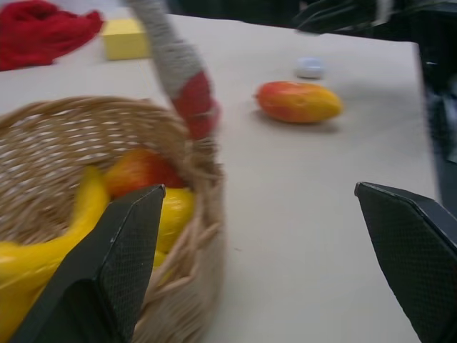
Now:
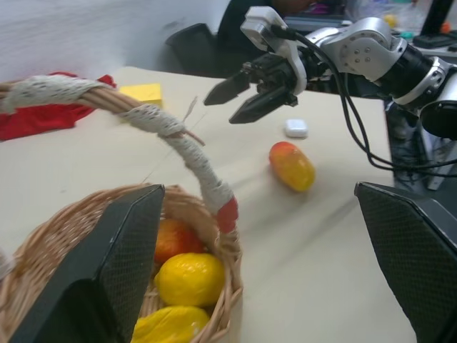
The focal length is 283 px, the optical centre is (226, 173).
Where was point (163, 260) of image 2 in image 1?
hidden
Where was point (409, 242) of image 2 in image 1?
on the gripper
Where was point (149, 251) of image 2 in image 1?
on the gripper
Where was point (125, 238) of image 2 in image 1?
on the gripper
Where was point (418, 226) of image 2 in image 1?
on the gripper
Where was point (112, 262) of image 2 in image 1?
on the gripper
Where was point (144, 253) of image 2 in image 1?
on the gripper
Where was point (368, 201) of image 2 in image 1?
on the gripper
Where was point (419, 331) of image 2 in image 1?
on the gripper
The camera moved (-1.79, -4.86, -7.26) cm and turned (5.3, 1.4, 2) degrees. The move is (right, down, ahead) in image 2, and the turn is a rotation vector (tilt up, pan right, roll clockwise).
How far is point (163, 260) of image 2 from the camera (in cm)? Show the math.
Match in image 1: hidden, so can't triangulate
Estimated depth: about 30.0 cm
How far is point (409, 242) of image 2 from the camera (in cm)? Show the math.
Match in image 1: it moves with the camera, so can't triangulate
Estimated depth: about 7.2 cm
